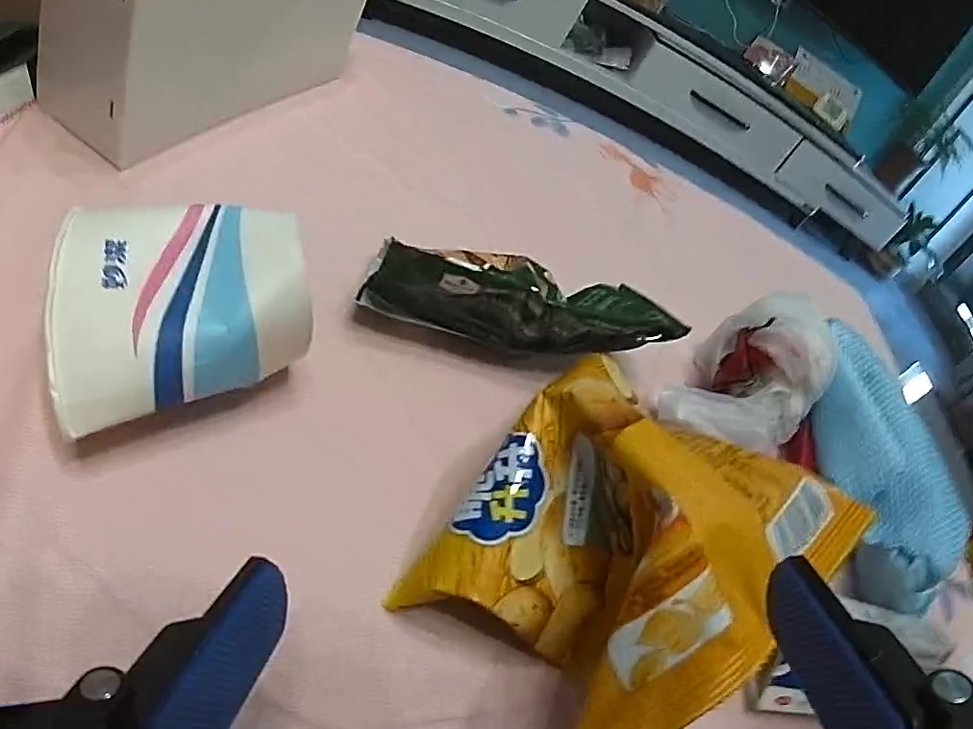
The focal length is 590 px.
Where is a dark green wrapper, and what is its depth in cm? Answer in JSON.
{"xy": [508, 294], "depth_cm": 22.3}
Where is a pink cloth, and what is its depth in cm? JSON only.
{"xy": [402, 183], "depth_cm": 30.1}
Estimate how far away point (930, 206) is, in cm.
210.2
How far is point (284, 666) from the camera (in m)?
0.145
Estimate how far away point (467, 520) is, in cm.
17.0
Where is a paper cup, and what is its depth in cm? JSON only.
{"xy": [181, 318], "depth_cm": 15.2}
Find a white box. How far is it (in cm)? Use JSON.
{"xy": [200, 11], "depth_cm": 19.2}
